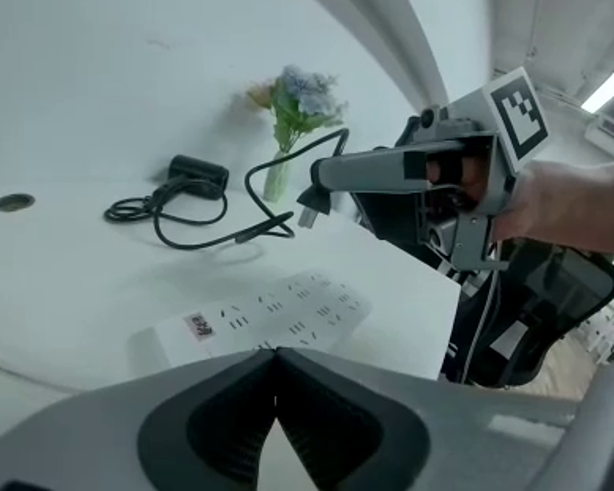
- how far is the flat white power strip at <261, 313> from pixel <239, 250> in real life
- 15.9 cm
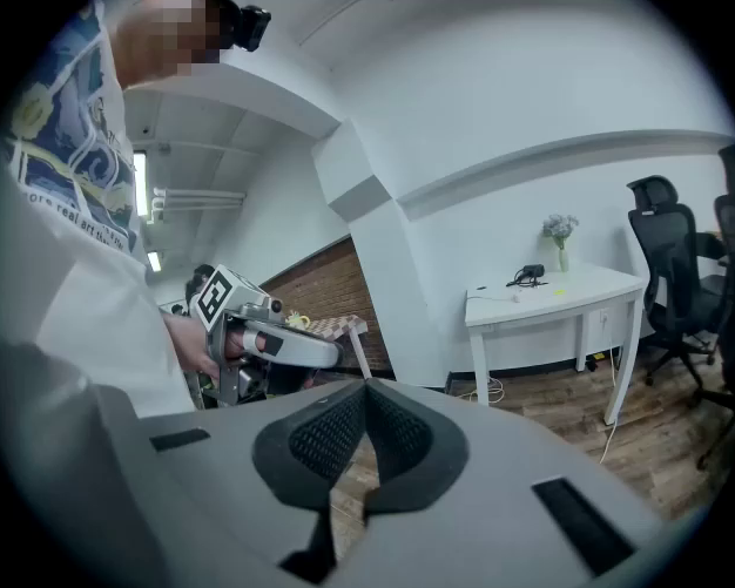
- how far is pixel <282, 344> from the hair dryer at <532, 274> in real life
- 127.5 cm
